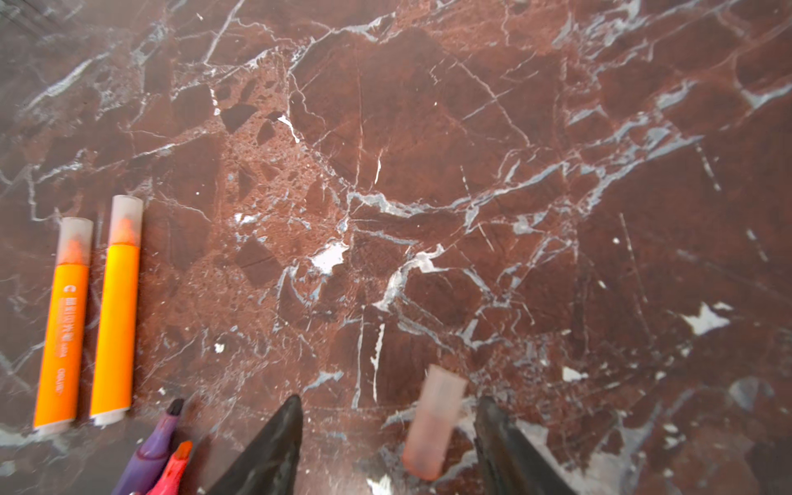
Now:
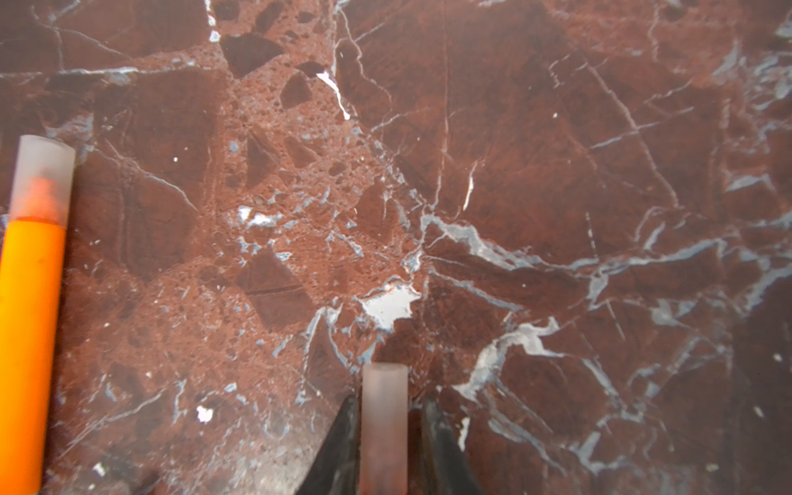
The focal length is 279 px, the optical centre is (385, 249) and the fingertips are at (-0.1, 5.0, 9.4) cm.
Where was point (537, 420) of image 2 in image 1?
[431, 318]
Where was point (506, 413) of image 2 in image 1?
[410, 316]
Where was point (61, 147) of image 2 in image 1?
[134, 200]
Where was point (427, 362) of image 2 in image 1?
[355, 290]
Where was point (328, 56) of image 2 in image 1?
[284, 105]
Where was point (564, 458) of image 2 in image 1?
[452, 341]
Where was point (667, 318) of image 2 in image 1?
[525, 228]
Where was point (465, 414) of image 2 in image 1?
[381, 321]
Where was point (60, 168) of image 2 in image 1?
[135, 212]
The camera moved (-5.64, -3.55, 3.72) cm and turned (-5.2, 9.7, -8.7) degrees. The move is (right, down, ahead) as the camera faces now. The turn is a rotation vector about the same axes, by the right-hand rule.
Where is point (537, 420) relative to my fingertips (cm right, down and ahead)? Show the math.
Same point in image 1: (431, 318)
Lens distortion: small
Corrected for the turn = (431, 318) rotated by (5.2, -9.7, 8.7) degrees = (374, 294)
Disparity in x = 374 − 537 = -163 px
Pixels from centre = 374 − 385 = -11 px
Depth = (focal length × move right − pixels from centre × move ahead) / disparity = (279 × (-5.64) − (-11) × 3.72) / (-163) = (-1573.56 − (-40.92)) / (-163) = -1532.64 / (-163) = 9.4 cm
Right of the camera ≈ 5.1 cm
Down from the camera ≈ 5.4 cm
Offset = (right, down, depth) − fingertips = (5.1, 5.4, 9.4) − (-0.1, 5.0, 9.4) = (5.2, 0.4, 0.0) cm
Would the fingertips close on that exact spot? no
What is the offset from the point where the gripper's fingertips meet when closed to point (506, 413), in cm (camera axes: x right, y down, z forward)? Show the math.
Same point in image 1: (410, 316)
Lens distortion: small
Corrected for the turn = (410, 316) rotated by (5.2, -9.7, 8.7) degrees = (354, 289)
Disparity in x = 354 − 506 = -152 px
Pixels from centre = 354 − 385 = -31 px
Depth = (focal length × move right − pixels from centre × move ahead) / disparity = (279 × (-5.64) − (-31) × 3.72) / (-152) = (-1573.56 − (-115.32)) / (-152) = -1458.24 / (-152) = 9.6 cm
Right of the camera ≈ 4.2 cm
Down from the camera ≈ 5.3 cm
Offset = (right, down, depth) − fingertips = (4.2, 5.3, 9.6) − (-0.1, 5.0, 9.4) = (4.3, 0.3, 0.2) cm
Would the fingertips close on that exact spot? maybe
